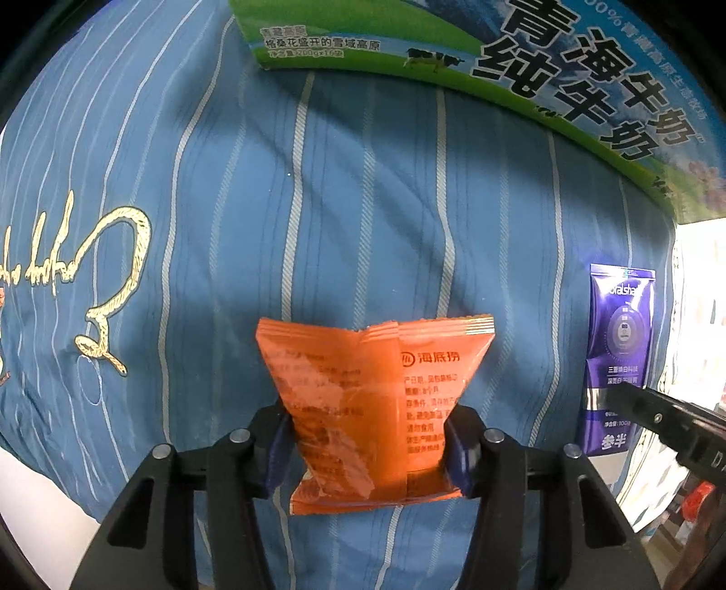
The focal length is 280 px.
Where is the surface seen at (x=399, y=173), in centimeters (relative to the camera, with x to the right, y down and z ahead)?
(1.7, -6.7, 12.7)

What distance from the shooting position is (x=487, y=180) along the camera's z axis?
129mm

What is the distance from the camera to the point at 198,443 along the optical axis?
0.129 m

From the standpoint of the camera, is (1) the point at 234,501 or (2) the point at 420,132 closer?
(1) the point at 234,501

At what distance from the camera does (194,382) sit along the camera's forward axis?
12.9 cm

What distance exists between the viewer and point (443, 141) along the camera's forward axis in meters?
0.127

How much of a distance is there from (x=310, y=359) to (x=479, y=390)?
3.76 inches

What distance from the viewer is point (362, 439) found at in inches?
3.61

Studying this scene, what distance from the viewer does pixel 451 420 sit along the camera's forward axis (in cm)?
8.7

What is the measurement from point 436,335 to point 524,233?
86 mm

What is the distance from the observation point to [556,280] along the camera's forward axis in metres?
0.136

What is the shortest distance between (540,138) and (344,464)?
20.8 centimetres

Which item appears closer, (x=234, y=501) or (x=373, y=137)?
(x=234, y=501)

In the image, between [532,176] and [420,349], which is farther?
[532,176]

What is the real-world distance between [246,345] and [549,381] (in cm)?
17.2

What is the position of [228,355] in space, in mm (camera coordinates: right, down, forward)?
(-70, 24, 129)

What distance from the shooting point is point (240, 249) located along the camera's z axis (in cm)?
12.5

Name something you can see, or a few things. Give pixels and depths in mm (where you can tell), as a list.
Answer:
- milk carton box [522,68]
- orange snack packet [377,409]: 92 mm
- blue striped cloth [363,204]
